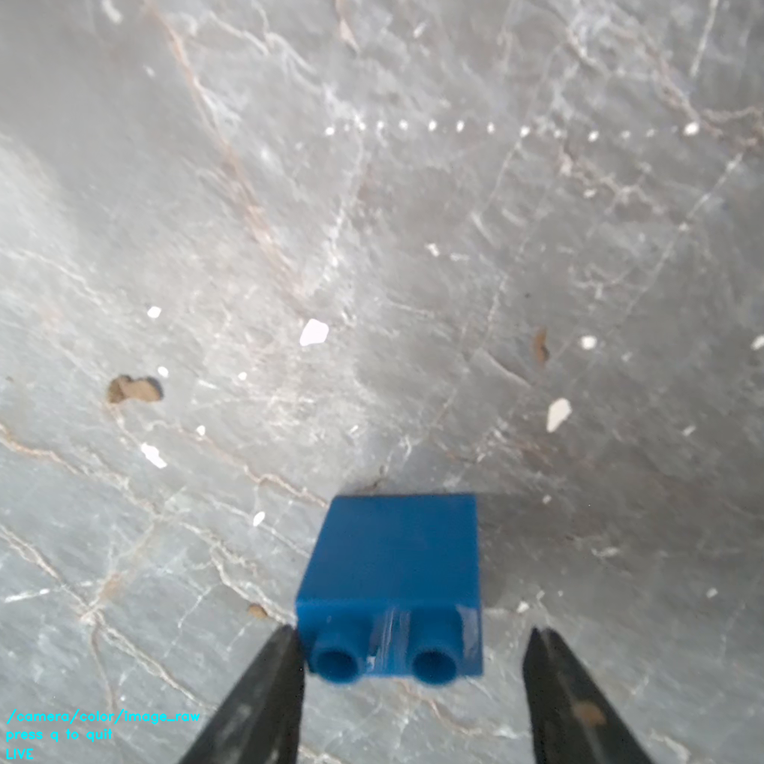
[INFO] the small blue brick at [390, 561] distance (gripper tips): 2 centimeters
